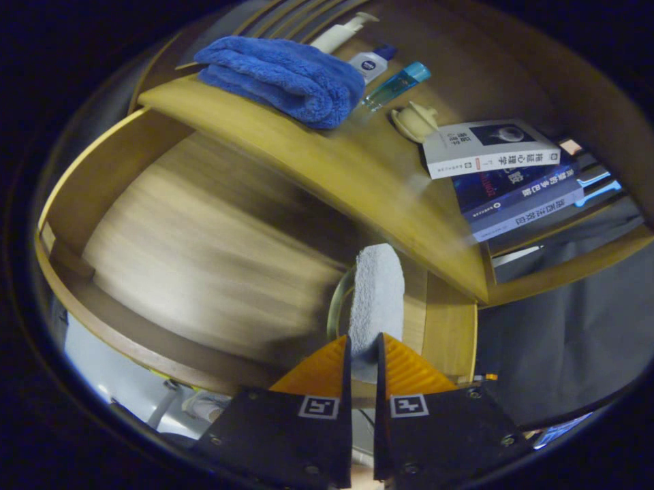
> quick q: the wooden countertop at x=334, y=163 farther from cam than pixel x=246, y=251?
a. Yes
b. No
b
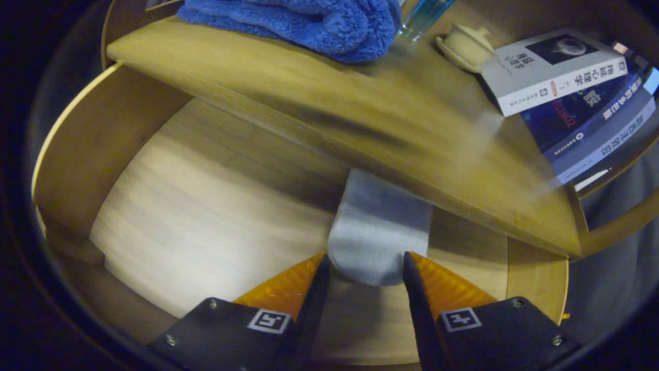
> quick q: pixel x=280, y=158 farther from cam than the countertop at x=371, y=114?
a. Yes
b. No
a
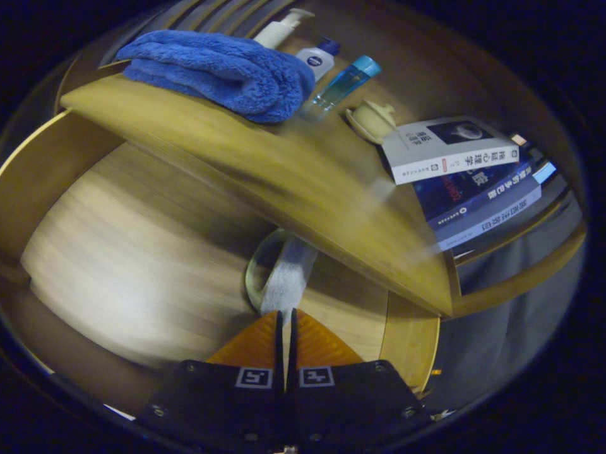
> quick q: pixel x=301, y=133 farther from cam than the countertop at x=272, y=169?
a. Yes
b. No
a
